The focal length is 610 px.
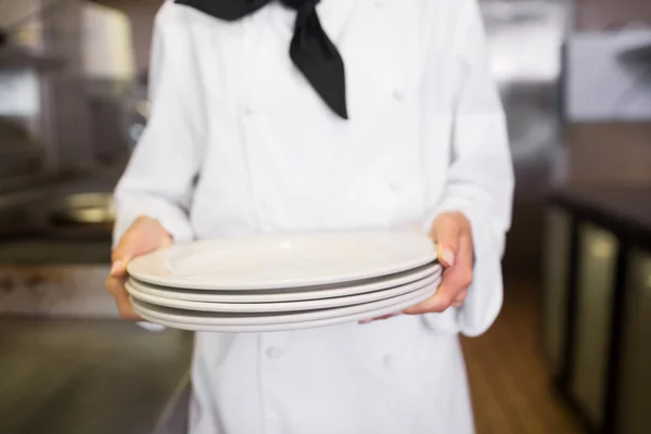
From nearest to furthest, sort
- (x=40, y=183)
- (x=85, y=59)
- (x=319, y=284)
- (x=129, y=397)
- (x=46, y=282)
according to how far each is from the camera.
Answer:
(x=319, y=284), (x=129, y=397), (x=46, y=282), (x=40, y=183), (x=85, y=59)

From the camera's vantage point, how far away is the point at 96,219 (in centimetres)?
152

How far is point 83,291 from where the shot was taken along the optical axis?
1.20 metres

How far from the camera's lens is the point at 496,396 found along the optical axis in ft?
7.66

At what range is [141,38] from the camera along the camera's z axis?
2197mm

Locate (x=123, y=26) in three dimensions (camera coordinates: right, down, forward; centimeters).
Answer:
(-88, -83, 264)

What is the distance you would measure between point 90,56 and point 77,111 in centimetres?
25

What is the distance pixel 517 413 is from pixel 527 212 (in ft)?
6.79

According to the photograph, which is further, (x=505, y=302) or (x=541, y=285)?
(x=505, y=302)

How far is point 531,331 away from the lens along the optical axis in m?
3.05

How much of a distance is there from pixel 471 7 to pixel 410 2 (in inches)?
2.8

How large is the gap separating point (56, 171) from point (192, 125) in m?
1.57

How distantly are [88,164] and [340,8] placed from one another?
75.6 inches

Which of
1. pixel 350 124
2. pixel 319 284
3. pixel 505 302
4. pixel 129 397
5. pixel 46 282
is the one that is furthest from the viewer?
pixel 505 302

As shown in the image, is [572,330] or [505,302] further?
[505,302]

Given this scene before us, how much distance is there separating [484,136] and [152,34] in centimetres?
44

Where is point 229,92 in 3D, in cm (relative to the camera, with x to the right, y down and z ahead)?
(-11, -15, 72)

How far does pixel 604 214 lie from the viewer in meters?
1.85

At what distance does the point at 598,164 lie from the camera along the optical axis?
2.59 m

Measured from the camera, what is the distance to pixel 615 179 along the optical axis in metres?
2.55

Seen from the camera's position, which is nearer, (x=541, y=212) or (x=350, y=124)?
(x=350, y=124)

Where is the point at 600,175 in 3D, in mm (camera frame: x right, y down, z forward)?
(1176, -179, 2590)

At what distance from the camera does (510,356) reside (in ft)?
8.95
